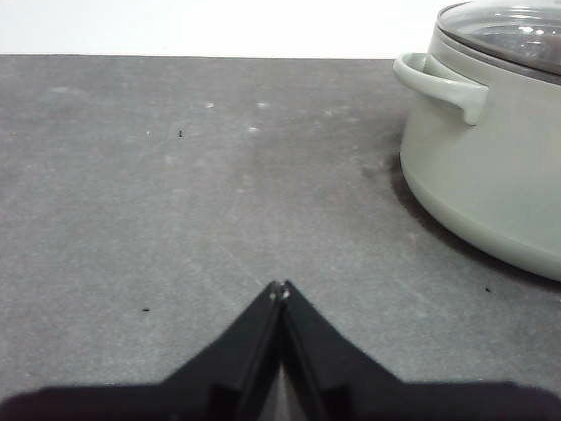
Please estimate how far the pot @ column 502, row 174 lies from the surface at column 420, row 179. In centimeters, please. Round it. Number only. 7
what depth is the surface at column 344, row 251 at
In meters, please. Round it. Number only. 0.33
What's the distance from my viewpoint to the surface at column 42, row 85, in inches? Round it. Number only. 23
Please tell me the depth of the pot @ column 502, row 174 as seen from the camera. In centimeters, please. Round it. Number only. 28
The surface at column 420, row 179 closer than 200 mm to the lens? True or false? false
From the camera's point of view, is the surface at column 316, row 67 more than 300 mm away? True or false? true
